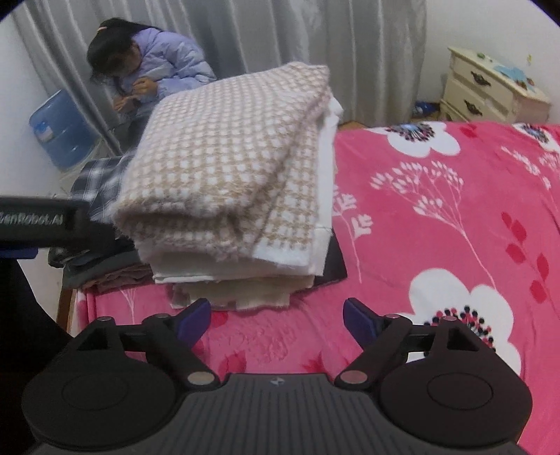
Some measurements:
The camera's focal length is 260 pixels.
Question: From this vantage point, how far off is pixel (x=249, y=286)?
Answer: About 31.0 centimetres.

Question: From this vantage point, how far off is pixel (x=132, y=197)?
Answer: About 17.6 centimetres.

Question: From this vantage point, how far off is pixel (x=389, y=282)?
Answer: About 33.3 centimetres.

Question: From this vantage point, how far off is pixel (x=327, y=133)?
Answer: About 28.7 centimetres.

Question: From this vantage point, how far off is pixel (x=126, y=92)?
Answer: About 76.0 centimetres.

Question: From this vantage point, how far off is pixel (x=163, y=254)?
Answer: About 24.9 centimetres.

